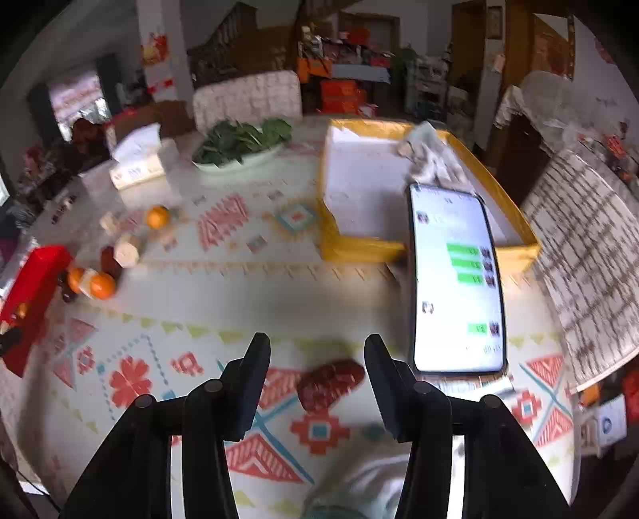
**What distance is the surface at (x=491, y=347) from the camera at?**
Approx. 122 millimetres.

**How far away from the viewer does the surface at (x=423, y=263) sit?**
Approx. 150 millimetres.

**Is the surface at (x=362, y=77) nearer than 760 millimetres to the camera or not?**
No.

**Check which of the surface at (x=210, y=339) and the surface at (x=496, y=131) is farther from the camera.**
The surface at (x=496, y=131).

